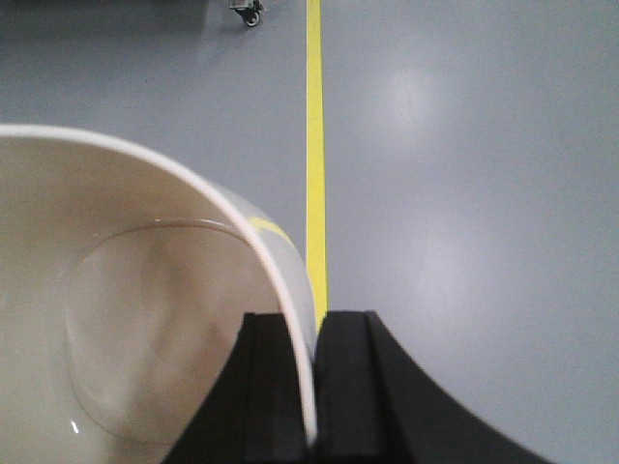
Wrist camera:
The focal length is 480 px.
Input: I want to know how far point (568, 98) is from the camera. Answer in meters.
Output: The camera is 1.593 meters from point (568, 98).
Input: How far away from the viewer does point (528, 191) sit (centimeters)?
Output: Maybe 138.2 centimeters.
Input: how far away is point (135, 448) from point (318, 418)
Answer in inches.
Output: Estimated: 4.8 inches.
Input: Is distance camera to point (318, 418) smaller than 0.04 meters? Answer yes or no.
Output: No
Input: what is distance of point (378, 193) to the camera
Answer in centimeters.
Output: It's about 139.5 centimeters away.
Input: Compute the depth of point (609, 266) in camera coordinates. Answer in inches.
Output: Estimated at 49.3 inches.
